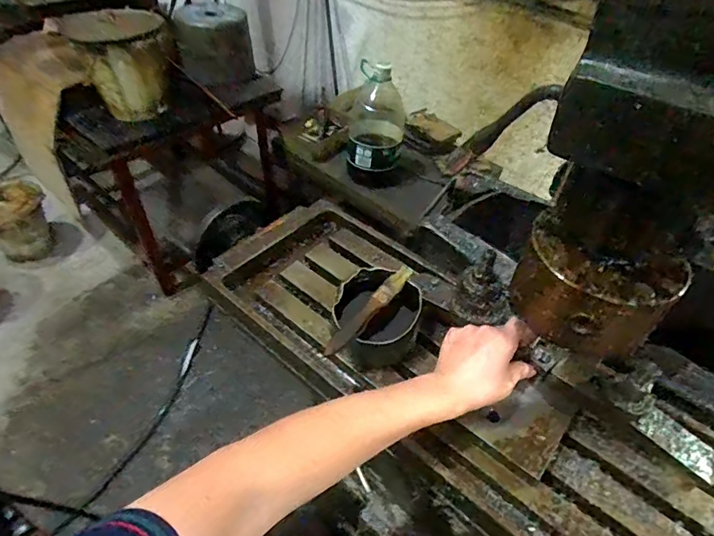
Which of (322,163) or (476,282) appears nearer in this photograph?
(476,282)

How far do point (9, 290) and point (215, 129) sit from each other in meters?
0.977

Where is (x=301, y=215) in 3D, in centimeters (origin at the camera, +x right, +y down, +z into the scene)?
(-9.2, -8.7, 74.0)

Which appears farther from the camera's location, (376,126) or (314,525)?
(376,126)

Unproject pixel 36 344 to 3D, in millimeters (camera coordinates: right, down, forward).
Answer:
(-1098, 262, 1532)

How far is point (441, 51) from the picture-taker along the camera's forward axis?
1841 mm

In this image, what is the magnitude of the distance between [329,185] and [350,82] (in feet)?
1.951

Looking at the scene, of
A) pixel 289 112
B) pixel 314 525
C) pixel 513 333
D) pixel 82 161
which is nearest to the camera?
pixel 513 333

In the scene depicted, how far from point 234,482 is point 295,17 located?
2154 mm

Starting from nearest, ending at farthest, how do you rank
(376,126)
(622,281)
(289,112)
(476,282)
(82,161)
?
(622,281), (476,282), (376,126), (82,161), (289,112)

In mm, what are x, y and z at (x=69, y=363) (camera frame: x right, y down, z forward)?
(-994, 331, 1546)

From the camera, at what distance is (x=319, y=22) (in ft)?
6.687

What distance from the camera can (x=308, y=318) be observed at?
0.583 meters

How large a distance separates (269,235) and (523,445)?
45.1 centimetres

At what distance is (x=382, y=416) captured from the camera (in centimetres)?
38.0

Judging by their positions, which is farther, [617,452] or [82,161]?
[82,161]

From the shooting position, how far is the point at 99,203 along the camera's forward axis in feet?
6.114

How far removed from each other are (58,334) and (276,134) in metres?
1.092

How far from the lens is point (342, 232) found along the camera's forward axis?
2.298 ft

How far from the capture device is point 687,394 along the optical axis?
0.498 meters

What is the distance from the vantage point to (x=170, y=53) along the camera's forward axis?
1354 mm

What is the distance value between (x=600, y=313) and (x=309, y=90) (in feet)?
7.082

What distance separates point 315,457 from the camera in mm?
339
